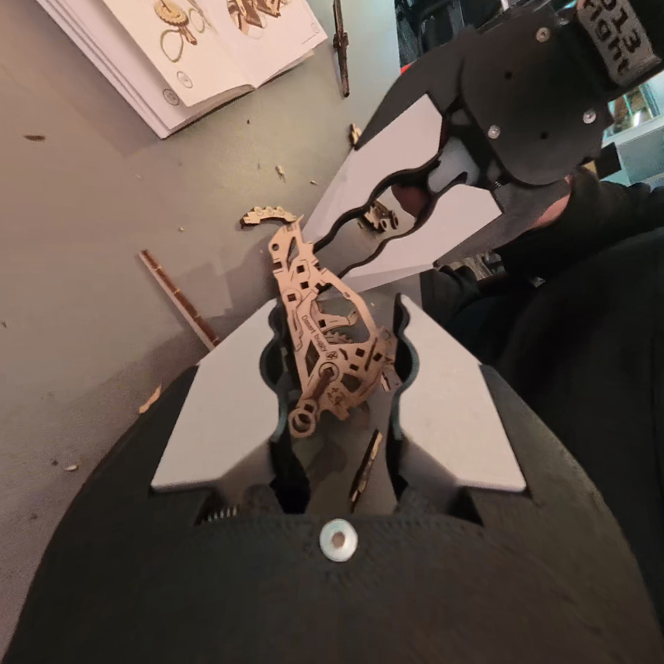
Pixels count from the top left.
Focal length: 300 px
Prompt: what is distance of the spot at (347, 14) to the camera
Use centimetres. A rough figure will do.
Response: 32 cm.

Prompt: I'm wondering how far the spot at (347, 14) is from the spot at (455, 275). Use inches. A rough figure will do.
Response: 13 in.

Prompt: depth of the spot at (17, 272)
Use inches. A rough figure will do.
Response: 4 in.

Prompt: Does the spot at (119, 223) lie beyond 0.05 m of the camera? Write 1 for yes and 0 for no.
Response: 1

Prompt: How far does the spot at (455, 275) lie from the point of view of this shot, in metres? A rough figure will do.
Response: 0.44 m.

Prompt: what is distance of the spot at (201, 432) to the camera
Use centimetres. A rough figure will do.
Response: 7 cm.

